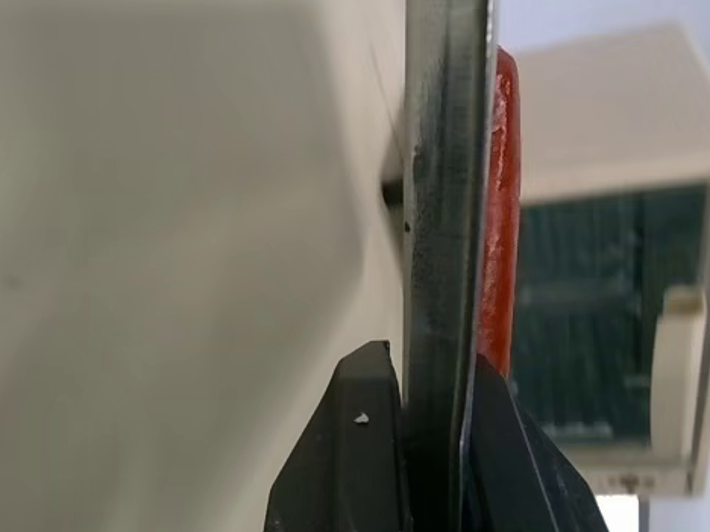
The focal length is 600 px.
How far does the camera sit from the spot at (703, 279)?
(A) 13in (B) 20in
A
What's the distance to the spot at (53, 272) from the camera position?
(A) 2in (B) 1in (C) 3in (D) 5in
D
Which is farther out, the spot at (340, 403) or the spot at (0, 302)?
(A) the spot at (340, 403) (B) the spot at (0, 302)
B
Which lies at a shorter distance from the camera: the spot at (680, 252) or the spot at (512, 426)?
(A) the spot at (680, 252) (B) the spot at (512, 426)
B
More than 1.4in between the camera and the spot at (469, 337)?
(A) No (B) Yes
B
